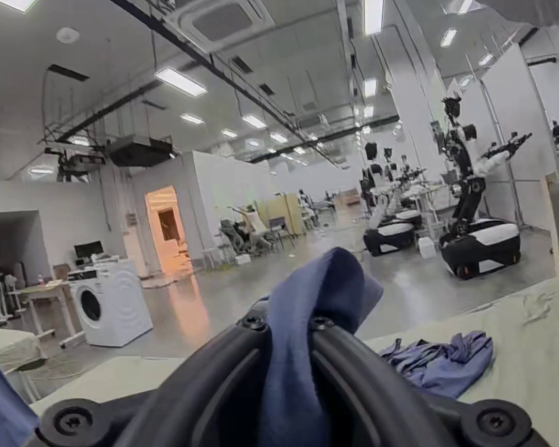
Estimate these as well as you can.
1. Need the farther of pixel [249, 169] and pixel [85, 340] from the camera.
pixel [249, 169]
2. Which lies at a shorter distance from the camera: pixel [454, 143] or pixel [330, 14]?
pixel [454, 143]
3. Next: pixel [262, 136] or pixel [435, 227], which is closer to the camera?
pixel [435, 227]
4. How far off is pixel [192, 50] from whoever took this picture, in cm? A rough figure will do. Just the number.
391
